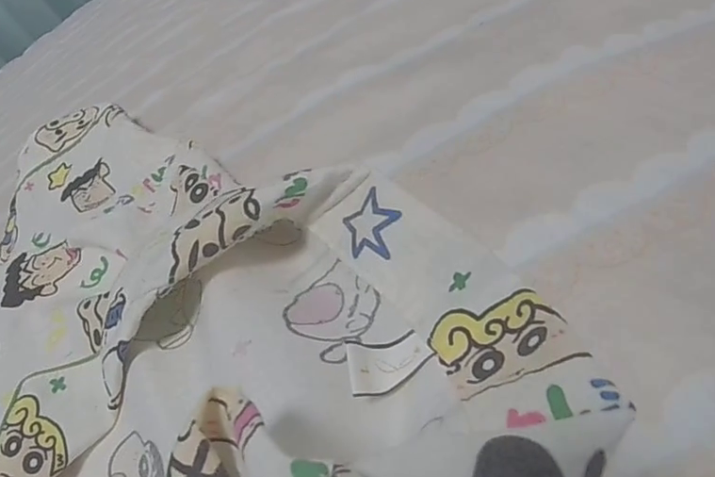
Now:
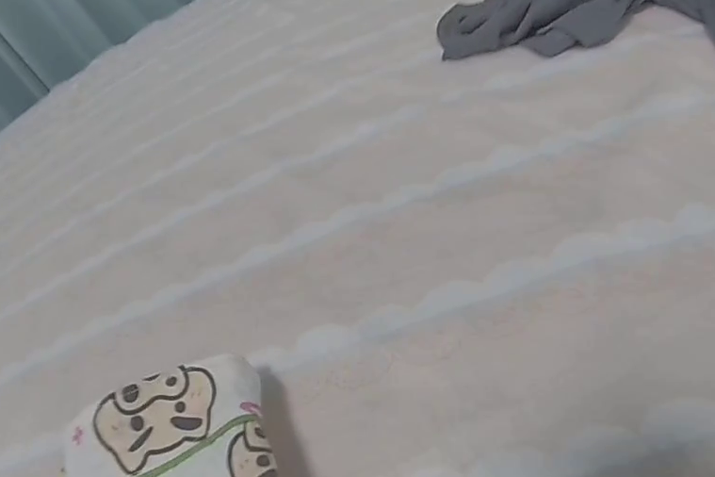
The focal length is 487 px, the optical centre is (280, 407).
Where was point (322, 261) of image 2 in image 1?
[155, 77]
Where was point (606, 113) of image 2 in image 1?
out of view
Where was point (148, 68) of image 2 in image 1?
[45, 57]
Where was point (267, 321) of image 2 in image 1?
[127, 106]
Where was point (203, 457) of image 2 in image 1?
[91, 129]
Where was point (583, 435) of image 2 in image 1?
[265, 65]
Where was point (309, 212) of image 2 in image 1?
[150, 65]
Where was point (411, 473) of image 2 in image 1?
[191, 108]
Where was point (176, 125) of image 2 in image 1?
[70, 71]
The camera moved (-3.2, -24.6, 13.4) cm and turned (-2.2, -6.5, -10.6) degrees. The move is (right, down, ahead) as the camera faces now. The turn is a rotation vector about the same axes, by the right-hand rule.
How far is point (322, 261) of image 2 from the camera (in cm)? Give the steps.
In image 1: (155, 77)
Lens distortion: too large to triangulate
Depth by eye ≈ 23.5 cm
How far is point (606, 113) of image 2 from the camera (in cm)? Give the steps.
In image 1: out of view, so can't triangulate
Depth by eye ≈ 20.0 cm
